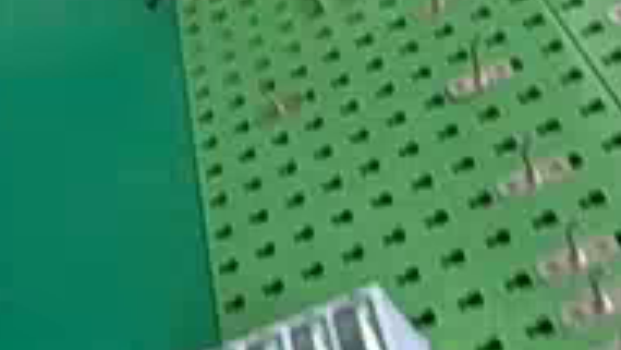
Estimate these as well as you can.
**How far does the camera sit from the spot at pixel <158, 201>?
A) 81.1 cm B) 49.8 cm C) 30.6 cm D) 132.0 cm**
A

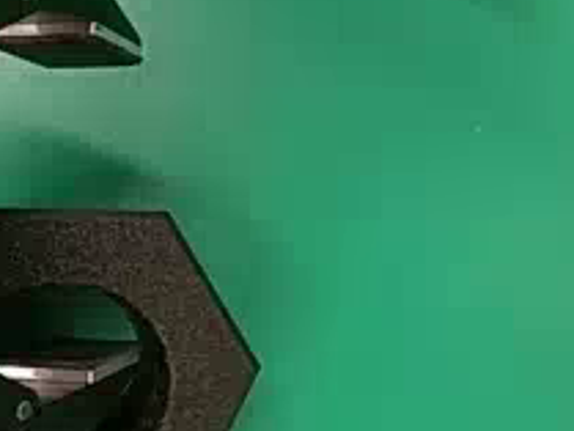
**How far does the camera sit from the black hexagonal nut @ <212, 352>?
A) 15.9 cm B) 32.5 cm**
A

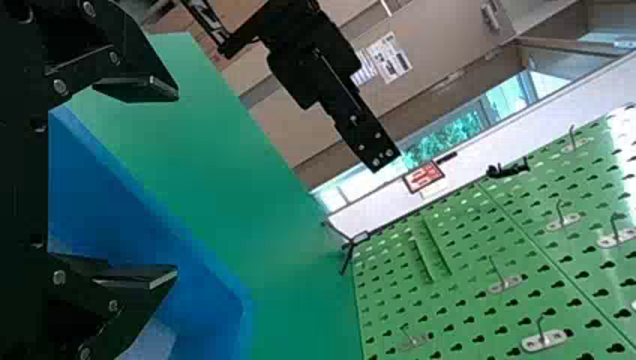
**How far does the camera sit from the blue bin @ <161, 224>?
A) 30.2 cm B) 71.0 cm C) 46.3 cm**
A

